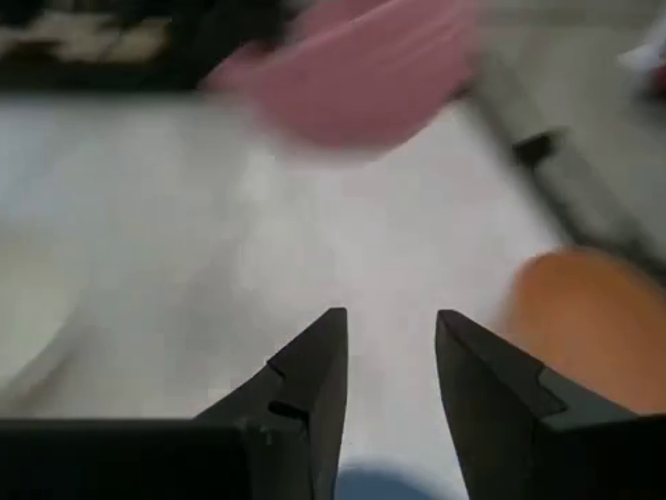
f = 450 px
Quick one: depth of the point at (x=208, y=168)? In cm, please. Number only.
51.4

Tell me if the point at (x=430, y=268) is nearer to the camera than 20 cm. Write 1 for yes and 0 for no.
0

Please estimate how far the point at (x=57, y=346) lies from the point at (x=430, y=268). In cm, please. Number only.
33.9

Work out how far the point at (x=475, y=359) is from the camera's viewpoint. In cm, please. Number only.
7.6

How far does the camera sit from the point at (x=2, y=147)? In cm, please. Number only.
47.9

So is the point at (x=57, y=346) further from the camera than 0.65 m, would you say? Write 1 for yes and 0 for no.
0

